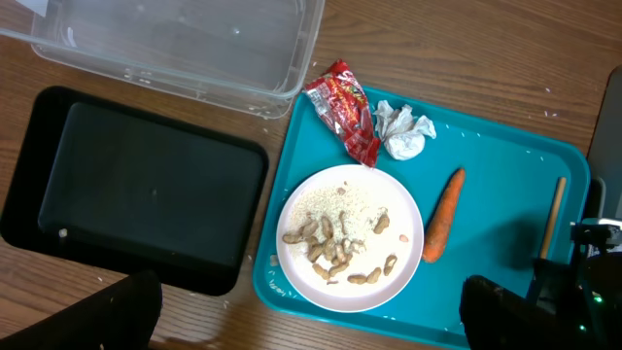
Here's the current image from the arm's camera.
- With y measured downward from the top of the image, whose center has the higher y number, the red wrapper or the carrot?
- the carrot
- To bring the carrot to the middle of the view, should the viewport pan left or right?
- right
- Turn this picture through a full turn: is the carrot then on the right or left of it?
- right
